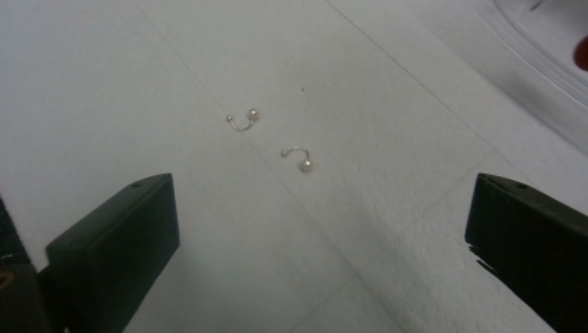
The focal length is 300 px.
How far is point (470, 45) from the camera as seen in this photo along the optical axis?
17.0 cm

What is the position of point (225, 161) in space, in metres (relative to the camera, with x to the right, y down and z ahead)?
(-0.033, -0.002, 0.148)

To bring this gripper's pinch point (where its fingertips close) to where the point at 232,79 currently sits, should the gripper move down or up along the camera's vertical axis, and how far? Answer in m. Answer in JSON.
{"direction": "up", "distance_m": 0.054}

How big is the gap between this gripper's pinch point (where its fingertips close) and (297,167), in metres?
0.04

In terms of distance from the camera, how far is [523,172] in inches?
5.67

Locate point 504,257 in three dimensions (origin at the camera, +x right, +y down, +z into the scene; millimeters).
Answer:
(56, 24, 79)

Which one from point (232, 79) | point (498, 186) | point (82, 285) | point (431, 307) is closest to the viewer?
point (82, 285)

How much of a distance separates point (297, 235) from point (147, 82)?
11.6cm

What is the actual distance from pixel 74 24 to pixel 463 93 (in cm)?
22.7

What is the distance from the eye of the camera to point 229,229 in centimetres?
13.7

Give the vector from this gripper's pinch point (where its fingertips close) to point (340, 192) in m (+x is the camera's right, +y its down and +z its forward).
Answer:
(0.013, 0.006, 0.030)

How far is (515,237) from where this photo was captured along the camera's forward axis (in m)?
0.08

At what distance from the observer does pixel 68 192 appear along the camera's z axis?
144mm

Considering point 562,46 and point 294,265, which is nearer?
point 294,265

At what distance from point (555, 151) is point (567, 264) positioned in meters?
0.11

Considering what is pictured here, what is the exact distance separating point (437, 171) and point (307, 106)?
0.236ft

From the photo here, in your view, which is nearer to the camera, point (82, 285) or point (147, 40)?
point (82, 285)

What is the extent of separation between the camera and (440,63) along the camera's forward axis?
0.17 m

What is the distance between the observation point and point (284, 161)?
0.485ft

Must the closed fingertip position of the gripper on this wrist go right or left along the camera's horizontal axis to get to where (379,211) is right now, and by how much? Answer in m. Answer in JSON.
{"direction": "right", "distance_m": 0.031}

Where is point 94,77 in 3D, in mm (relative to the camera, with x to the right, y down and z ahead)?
(-110, -49, 166)

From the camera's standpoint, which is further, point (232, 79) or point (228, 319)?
point (232, 79)

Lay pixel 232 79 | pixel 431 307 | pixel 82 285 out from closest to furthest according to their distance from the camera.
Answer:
pixel 82 285, pixel 431 307, pixel 232 79

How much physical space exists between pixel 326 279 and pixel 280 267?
0.02 meters

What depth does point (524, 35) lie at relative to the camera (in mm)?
171

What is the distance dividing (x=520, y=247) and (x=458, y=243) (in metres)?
0.06

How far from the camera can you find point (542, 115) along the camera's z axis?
0.506 ft
